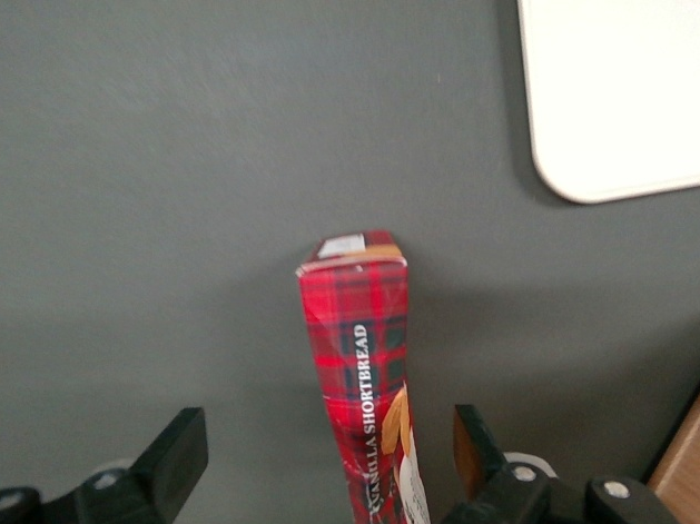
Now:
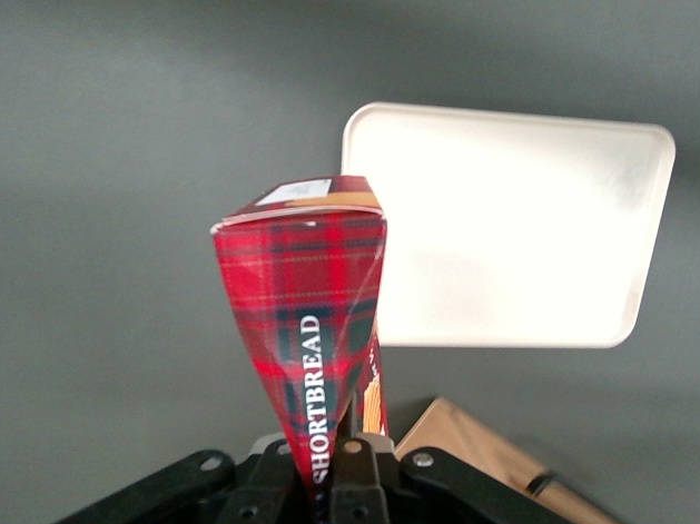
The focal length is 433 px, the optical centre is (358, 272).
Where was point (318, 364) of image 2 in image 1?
moved
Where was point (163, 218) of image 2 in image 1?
[170, 15]
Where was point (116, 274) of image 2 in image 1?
[105, 150]
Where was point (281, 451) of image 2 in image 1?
on the gripper
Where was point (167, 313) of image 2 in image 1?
[211, 211]
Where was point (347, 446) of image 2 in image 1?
on the gripper
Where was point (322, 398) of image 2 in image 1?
moved
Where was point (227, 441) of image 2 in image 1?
hidden
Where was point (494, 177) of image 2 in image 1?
out of view
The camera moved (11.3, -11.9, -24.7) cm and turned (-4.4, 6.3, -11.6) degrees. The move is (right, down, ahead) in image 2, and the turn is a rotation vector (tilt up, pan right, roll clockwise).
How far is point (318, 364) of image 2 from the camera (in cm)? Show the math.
In image 1: it moved, so can't triangulate
Depth by eye ≈ 10.4 cm
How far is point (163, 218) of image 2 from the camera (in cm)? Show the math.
In image 1: (170, 15)
Lens distortion: small
With the camera's turn undone = (170, 15) rotated by (4.4, -6.3, 11.6) degrees = (165, -89)
Parallax in y = -89 - 218 = -307 px
Pixels from centre = -89 - 272 = -361 px
Depth = (focal length × move down - pixels from centre × move ahead) / parallax = (433 × (-11.9) - (-361) × (-24.7)) / (-307) = (-5152.7 - 8916.7) / (-307) = -14069.4 / (-307) = 45.8 cm
